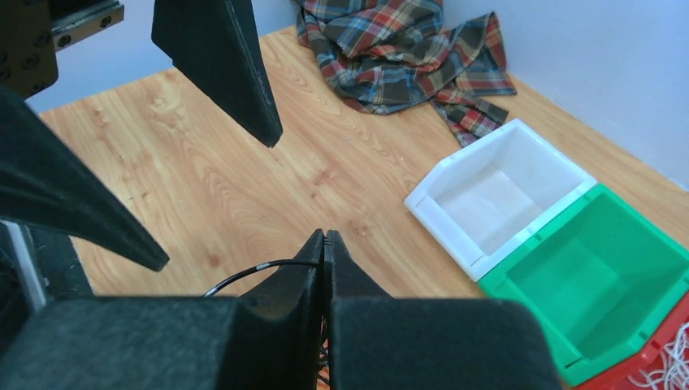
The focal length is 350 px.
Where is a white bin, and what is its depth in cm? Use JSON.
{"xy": [498, 188], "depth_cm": 47.5}
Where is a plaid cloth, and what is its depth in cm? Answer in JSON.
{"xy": [396, 64], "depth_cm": 56.8}
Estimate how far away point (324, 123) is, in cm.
52.2
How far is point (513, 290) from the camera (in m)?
0.347
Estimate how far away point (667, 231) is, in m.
0.460
